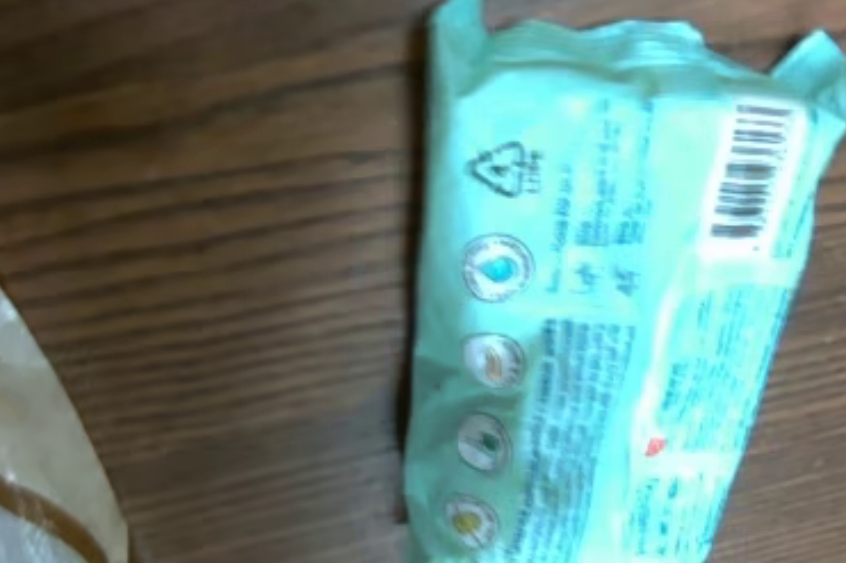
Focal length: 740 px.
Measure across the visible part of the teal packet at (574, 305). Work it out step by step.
Actual span ≈ 7.4 cm
Edge pixels: (418, 296), (782, 318)
Span in pixels = √((782 - 418)² + (318 - 296)²) = 365 px
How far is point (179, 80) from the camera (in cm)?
13.0
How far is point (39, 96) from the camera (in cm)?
12.8
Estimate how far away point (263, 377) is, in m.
0.16
